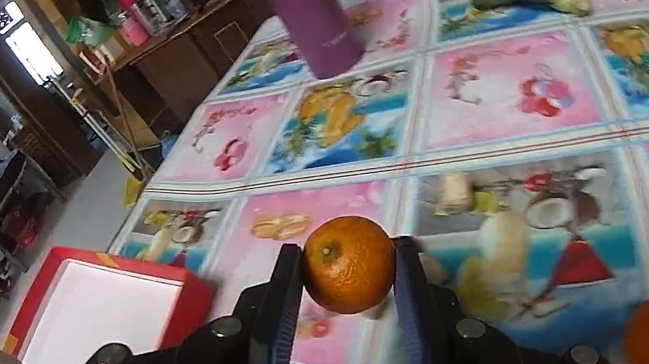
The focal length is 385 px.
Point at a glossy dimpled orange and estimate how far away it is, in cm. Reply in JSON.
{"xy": [348, 272], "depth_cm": 11.1}
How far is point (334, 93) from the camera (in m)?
0.372
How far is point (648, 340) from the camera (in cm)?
9.6
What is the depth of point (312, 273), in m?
0.115
